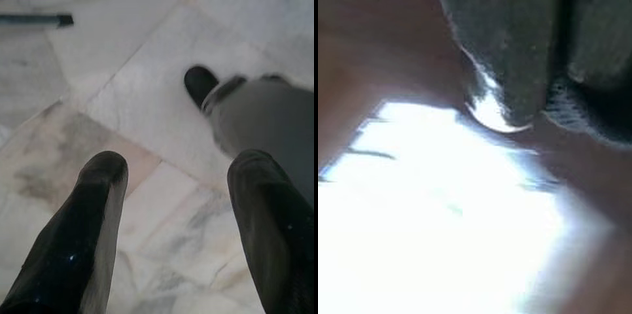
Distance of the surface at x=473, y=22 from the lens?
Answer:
2.7 inches
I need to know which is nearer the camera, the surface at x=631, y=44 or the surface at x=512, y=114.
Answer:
the surface at x=631, y=44
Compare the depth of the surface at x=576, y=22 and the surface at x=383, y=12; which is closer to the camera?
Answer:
the surface at x=576, y=22
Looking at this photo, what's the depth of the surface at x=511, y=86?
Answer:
3.1 inches
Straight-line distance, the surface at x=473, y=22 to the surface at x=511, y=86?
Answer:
0.5 inches
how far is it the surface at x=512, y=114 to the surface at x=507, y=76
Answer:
0.5 inches
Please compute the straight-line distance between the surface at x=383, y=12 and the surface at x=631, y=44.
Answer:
35.1 inches
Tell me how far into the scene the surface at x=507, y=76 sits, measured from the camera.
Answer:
3.0 inches
